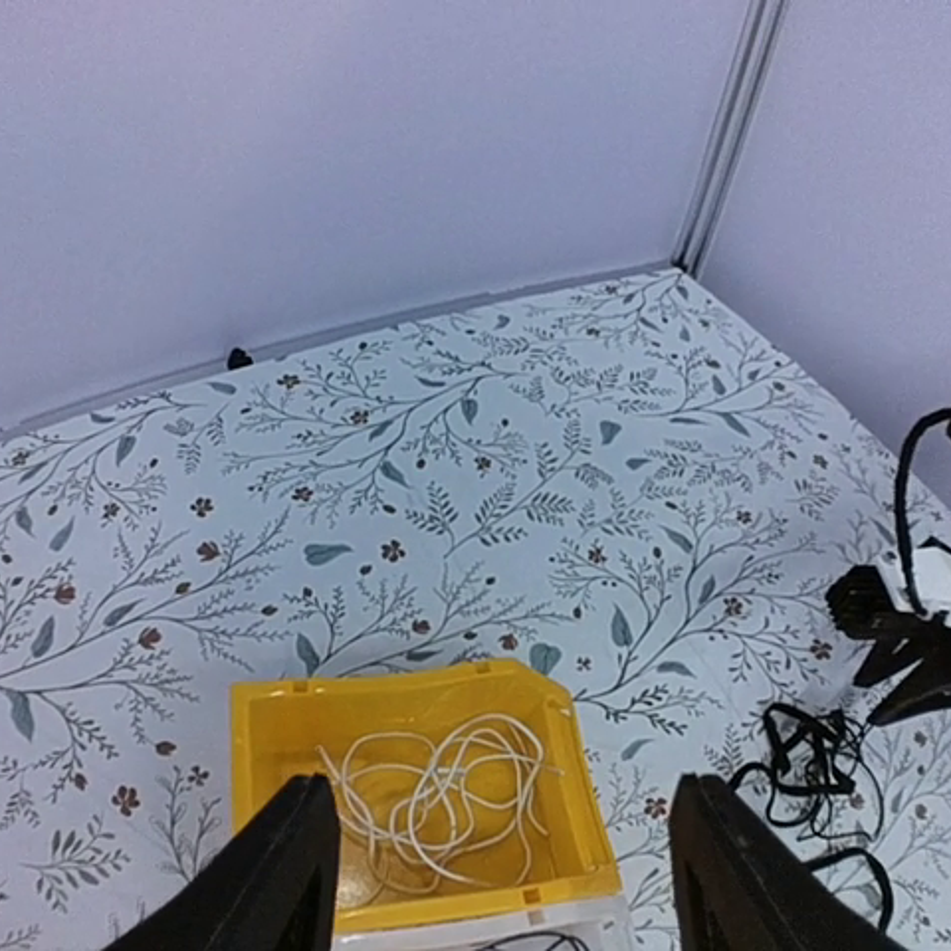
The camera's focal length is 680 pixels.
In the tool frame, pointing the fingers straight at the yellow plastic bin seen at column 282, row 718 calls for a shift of 11 centimetres to the left and 15 centimetres down.
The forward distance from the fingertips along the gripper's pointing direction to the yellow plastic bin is 15 centimetres.
